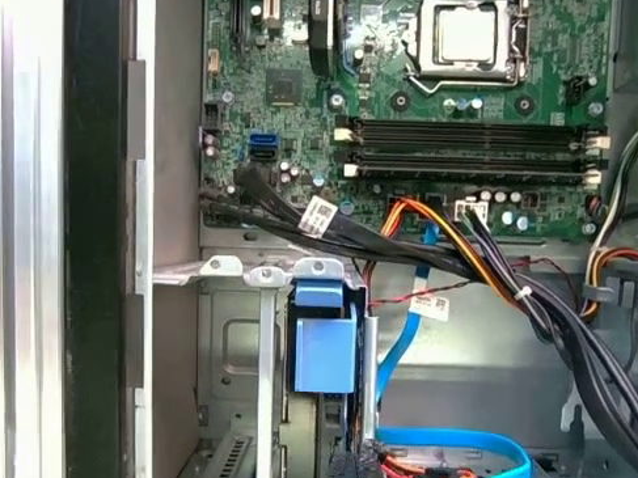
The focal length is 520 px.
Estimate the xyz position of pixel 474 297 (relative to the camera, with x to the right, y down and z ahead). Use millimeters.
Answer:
(102, 39, 339)

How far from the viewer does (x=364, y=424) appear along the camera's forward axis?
0.626 feet

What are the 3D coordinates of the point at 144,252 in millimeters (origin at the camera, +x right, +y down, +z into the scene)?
(-58, 4, 172)

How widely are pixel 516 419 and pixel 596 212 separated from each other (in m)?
0.143

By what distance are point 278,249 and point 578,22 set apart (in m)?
0.229

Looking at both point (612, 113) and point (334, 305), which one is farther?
point (612, 113)

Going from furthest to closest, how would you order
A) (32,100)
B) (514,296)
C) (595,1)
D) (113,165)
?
(32,100)
(595,1)
(514,296)
(113,165)

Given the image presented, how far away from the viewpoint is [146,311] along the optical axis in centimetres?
17.3

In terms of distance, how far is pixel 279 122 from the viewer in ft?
1.054

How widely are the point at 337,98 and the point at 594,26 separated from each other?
161 mm

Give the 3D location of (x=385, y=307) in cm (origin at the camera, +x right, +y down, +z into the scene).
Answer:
(4.3, 4.4, 33.3)

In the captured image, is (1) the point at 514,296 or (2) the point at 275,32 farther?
(2) the point at 275,32

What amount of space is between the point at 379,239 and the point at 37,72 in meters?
0.256

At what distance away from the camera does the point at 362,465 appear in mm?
152

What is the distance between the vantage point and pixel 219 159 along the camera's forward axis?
320 millimetres

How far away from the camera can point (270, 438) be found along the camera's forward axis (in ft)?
0.609

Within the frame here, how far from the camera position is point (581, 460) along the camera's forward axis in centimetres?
32.5

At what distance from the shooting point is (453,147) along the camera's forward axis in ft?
1.029

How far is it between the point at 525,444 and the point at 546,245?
0.134 metres

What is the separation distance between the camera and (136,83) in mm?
170

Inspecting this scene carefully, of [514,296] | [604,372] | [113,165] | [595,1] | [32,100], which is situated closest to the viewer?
[113,165]

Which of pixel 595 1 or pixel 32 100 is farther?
pixel 32 100
